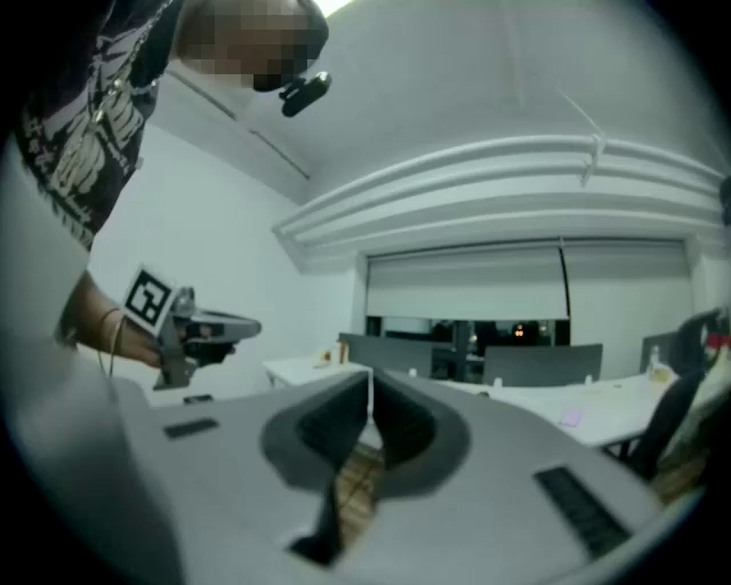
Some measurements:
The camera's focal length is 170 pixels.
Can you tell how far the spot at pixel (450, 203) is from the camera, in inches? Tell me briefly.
The spot at pixel (450, 203) sits about 44.4 in away.
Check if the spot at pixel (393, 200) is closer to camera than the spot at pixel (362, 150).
Yes.
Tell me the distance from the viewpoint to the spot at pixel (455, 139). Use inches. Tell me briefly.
48.6 in from the camera.
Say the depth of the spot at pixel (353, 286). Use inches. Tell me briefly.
It's roughly 62.8 in from the lens.
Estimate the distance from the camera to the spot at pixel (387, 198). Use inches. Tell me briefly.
I'd estimate 46.4 in.
